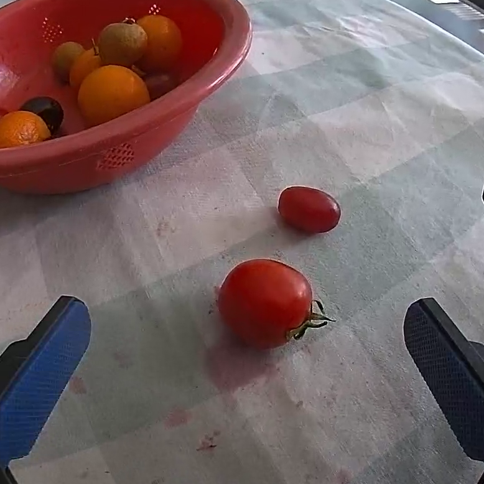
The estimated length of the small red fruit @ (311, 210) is 1 inch.
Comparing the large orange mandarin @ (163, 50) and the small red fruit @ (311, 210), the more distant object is the large orange mandarin.
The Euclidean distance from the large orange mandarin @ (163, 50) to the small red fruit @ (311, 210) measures 5 inches.
